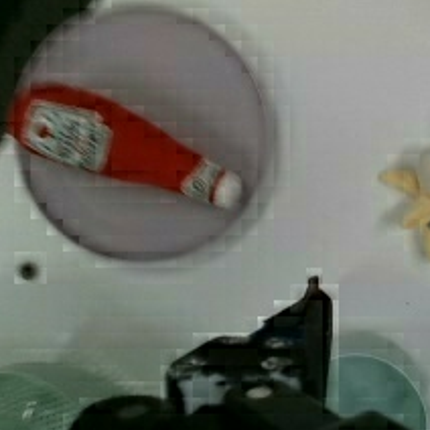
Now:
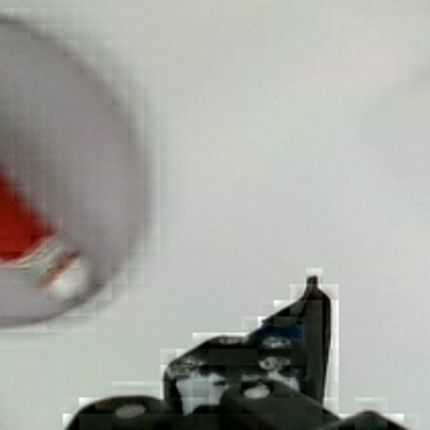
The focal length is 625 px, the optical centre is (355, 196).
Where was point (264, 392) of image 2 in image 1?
on the gripper
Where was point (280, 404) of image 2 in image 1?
on the gripper
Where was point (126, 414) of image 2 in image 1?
on the gripper
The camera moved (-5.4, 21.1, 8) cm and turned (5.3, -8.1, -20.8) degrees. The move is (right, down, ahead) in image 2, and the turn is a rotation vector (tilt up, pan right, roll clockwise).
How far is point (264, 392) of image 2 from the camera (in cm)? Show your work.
Match in image 1: it moves with the camera, so can't triangulate
Estimated depth ≈ 10.0 cm
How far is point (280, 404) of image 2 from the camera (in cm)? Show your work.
Match in image 1: it moves with the camera, so can't triangulate
Estimated depth ≈ 9.6 cm
